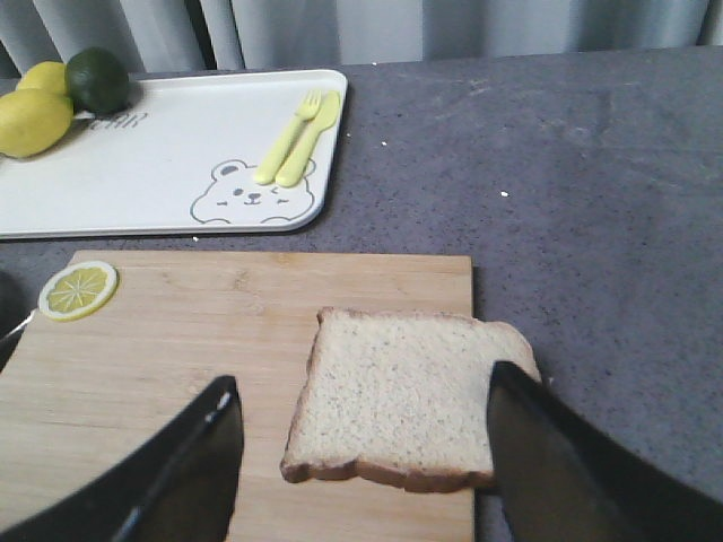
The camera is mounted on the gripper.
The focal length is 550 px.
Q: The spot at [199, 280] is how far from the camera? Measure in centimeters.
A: 42.8 cm
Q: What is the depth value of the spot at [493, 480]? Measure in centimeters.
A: 28.4 cm
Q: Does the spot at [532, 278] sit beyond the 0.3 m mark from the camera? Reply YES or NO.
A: YES
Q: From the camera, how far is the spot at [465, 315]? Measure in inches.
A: 14.7 in
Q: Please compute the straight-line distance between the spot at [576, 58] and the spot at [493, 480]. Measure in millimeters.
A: 498 mm
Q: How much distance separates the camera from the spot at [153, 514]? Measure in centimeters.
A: 7.2 cm
